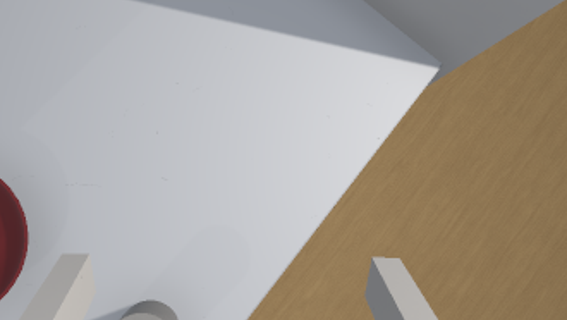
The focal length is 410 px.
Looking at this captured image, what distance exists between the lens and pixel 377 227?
4.483 ft

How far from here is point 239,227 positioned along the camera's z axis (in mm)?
372

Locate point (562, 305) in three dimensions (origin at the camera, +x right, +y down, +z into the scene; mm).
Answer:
(895, 481, 1445)

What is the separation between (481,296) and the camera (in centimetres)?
139.7

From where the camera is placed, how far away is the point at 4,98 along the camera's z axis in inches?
13.74

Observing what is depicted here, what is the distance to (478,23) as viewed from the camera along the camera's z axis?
371mm

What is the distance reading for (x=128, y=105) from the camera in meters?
0.37

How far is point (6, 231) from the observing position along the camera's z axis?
0.33 metres

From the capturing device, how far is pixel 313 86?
0.41 m

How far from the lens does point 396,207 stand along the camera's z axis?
139.0cm
